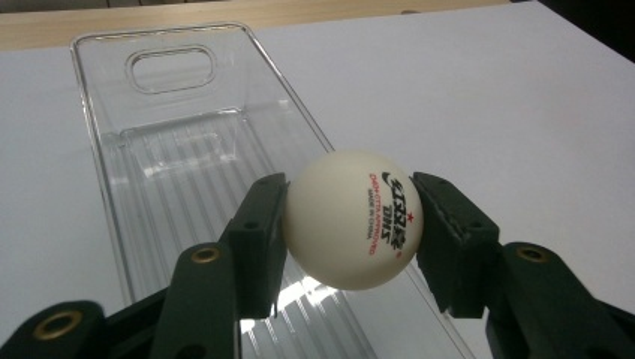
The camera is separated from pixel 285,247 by 3.7in.
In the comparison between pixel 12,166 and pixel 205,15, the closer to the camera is pixel 12,166.
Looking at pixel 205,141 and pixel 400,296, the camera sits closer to pixel 400,296.
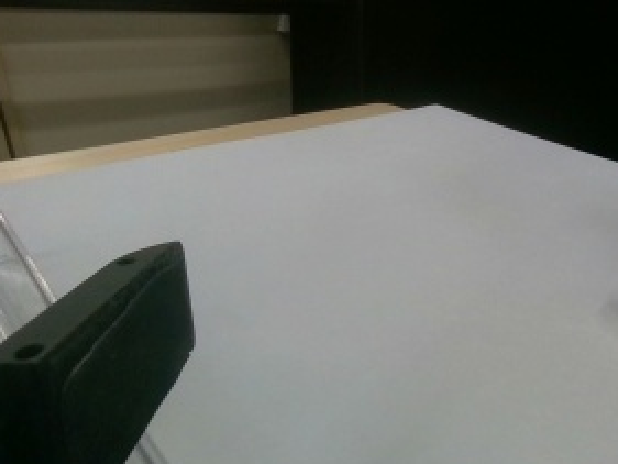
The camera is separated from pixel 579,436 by 7.8in.
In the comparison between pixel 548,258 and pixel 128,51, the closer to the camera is pixel 548,258.
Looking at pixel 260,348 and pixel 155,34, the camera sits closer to pixel 260,348.
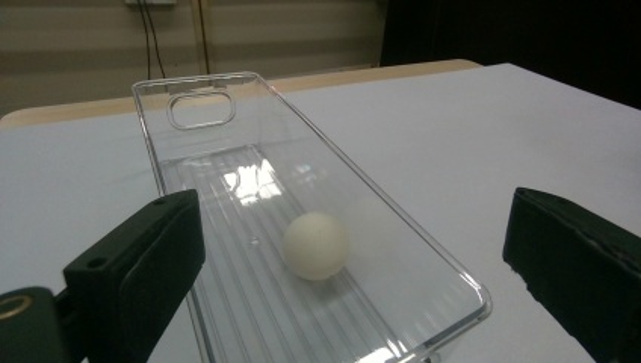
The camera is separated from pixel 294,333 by 7.1in.
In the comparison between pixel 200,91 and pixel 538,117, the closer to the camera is pixel 200,91.
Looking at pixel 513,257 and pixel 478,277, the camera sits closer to pixel 513,257.
